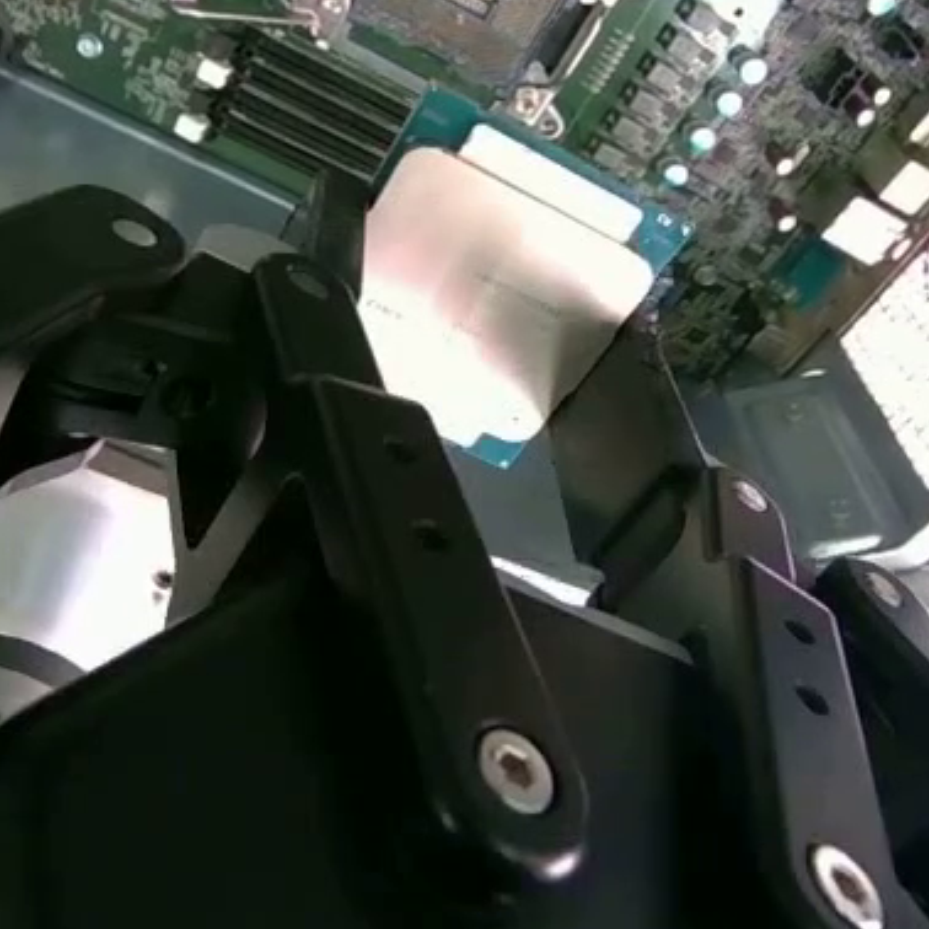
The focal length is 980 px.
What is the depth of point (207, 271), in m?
0.114
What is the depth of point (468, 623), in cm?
7.1
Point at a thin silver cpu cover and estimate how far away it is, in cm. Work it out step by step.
Position in the image: (497, 298)
Endpoints: (371, 216), (581, 374)
Size in pixels = sqrt((581 - 371)^2 + (374 - 216)^2) = 263 px
Actual size: about 4.1 cm
Distance from the camera = focal length * actual size / size in pixels = 980 * 4.1 / 263 = 15.3 cm
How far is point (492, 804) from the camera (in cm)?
5.9
